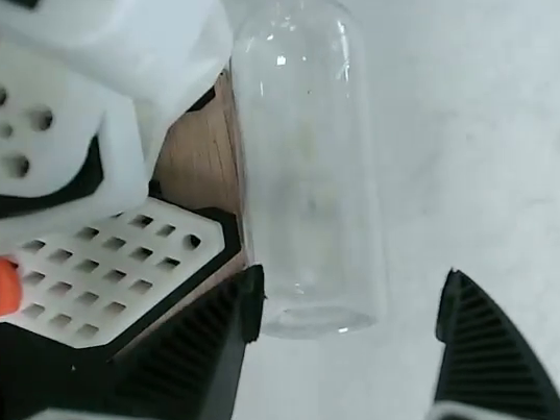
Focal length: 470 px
point (385, 9) distance to camera - 0.18 meters
point (350, 363) distance to camera - 0.18 meters
point (235, 212) distance to camera - 0.18 meters
point (246, 258) distance to camera - 0.18 meters
point (425, 43) distance to camera - 0.18 meters
